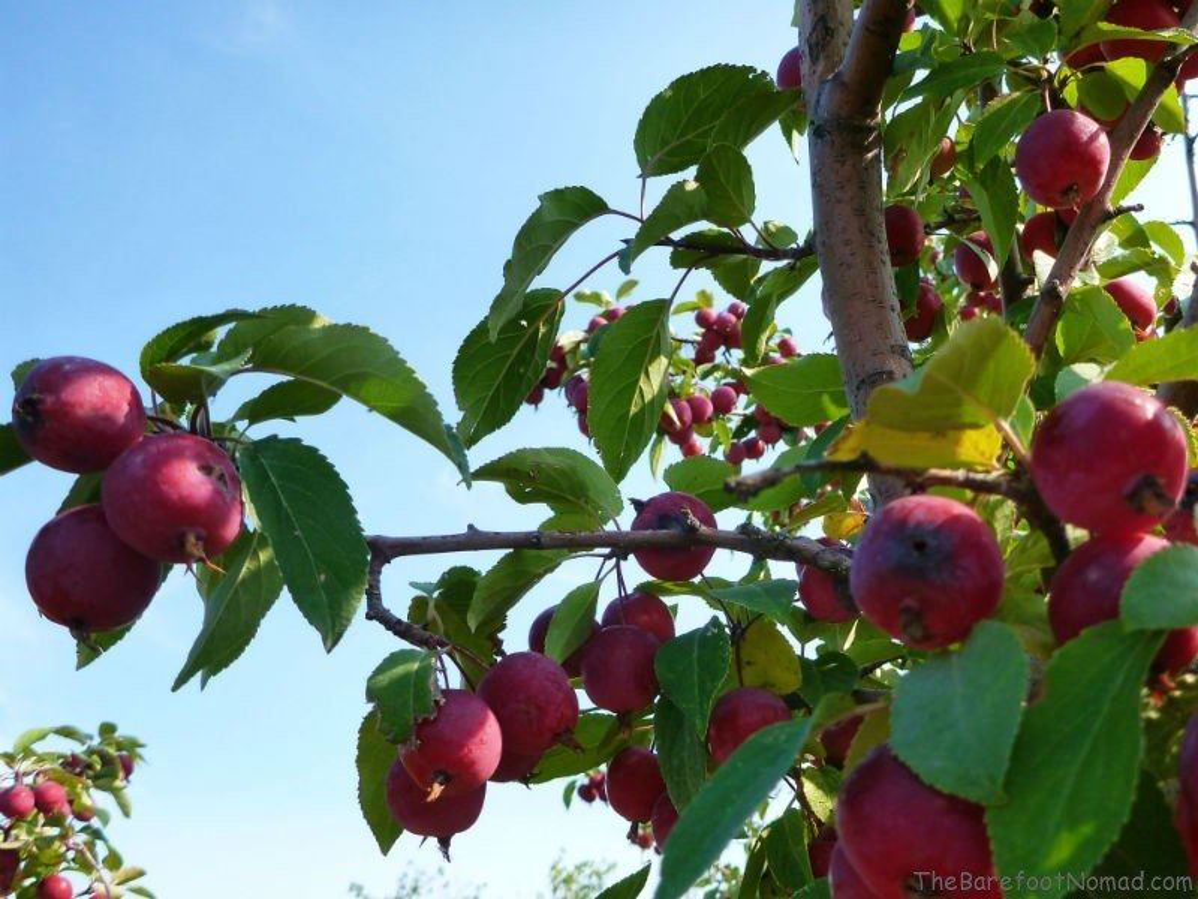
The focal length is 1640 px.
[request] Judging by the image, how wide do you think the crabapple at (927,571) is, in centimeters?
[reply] Around 3.2 centimeters.
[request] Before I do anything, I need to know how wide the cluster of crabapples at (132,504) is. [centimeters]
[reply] Around 5.9 centimeters.
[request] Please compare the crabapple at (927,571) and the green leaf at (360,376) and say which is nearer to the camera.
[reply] The crabapple.
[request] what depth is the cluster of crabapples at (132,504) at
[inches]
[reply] Around 17.3 inches.
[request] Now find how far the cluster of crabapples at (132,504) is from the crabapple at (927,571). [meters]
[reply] Around 0.214 meters.
